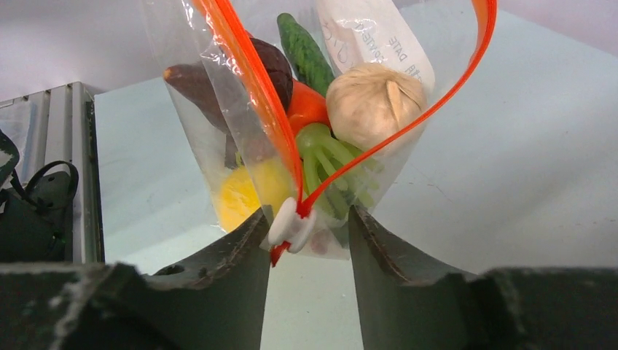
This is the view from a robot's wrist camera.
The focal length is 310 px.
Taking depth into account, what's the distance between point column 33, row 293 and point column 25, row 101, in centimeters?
The distance is about 59 cm.
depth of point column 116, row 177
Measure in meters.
About 0.35 m from the camera.
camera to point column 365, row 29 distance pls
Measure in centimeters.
Roughly 16 cm.
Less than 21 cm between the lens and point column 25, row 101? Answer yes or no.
no
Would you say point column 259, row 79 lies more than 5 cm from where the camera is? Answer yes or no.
yes
